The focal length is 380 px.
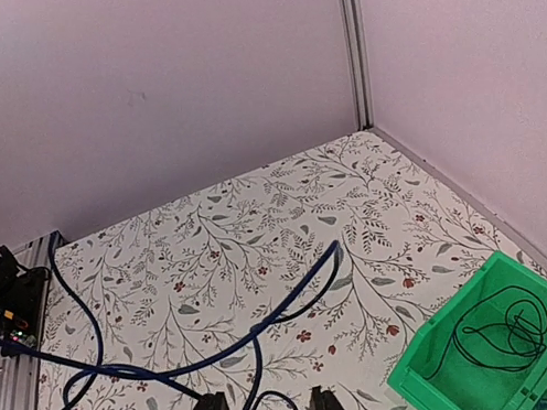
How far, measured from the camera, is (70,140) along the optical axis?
64.8 cm

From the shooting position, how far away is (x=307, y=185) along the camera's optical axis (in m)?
0.668

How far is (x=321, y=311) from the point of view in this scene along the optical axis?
45.1cm

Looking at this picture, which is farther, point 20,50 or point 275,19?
point 275,19

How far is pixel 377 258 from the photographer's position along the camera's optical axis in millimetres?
500

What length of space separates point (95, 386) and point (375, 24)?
762 mm

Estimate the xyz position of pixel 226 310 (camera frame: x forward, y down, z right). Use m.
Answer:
(0.484, 0.140, -0.062)

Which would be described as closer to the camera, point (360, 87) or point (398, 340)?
point (398, 340)

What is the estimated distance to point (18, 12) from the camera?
1.596ft

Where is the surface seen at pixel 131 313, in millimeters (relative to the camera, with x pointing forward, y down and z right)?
(507, 158, -207)

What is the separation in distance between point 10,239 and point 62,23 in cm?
48.5

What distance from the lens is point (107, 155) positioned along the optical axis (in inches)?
27.28

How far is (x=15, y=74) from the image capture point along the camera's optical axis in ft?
1.780

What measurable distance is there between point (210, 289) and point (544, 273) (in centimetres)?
46.5

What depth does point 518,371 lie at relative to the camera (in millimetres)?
317

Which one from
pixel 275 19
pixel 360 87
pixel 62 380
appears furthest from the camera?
pixel 360 87

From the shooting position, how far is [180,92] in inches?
26.77

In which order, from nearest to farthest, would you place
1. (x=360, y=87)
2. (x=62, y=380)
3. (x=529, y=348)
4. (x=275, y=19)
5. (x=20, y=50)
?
(x=529, y=348)
(x=62, y=380)
(x=20, y=50)
(x=275, y=19)
(x=360, y=87)

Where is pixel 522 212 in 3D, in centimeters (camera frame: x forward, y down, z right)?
(47.3, 0.8, 36.8)

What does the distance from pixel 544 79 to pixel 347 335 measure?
390 millimetres

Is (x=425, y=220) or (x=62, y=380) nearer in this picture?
(x=62, y=380)

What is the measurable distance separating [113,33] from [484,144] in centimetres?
64.2

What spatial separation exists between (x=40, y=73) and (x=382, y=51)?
64.2 cm
